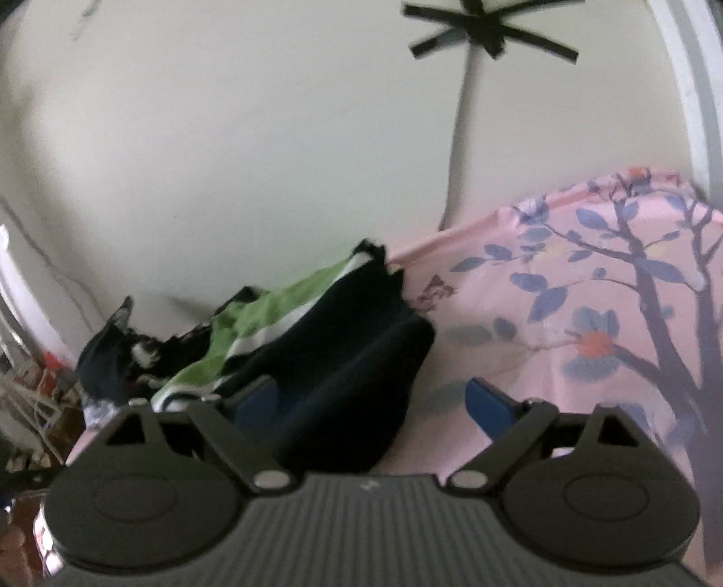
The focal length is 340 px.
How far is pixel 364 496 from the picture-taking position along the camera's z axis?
5.3 centimetres

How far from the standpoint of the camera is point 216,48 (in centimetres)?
38.6

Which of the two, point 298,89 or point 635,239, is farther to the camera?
point 298,89

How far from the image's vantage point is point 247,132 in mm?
479

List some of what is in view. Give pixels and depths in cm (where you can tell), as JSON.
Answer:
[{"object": "sheet", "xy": [587, 316], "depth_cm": 26.1}, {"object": "navy garment", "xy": [353, 375]}]

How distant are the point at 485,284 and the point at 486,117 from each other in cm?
29.1

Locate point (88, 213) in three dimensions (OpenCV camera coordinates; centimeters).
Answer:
(-66.1, -21.8, 56.4)

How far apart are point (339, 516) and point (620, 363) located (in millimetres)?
258

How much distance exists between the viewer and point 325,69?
417 mm

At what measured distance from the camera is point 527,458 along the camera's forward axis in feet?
0.22

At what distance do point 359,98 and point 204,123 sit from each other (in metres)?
0.27

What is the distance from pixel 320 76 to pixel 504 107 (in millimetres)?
287

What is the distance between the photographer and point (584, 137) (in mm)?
429

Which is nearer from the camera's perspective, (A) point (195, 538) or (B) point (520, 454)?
(A) point (195, 538)

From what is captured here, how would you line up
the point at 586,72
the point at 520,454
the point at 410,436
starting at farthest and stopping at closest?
the point at 586,72 > the point at 410,436 > the point at 520,454

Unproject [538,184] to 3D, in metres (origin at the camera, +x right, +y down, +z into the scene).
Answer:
(0.276, -0.200, 0.481)

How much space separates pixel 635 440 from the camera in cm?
6.1

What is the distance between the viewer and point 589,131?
42.3 cm
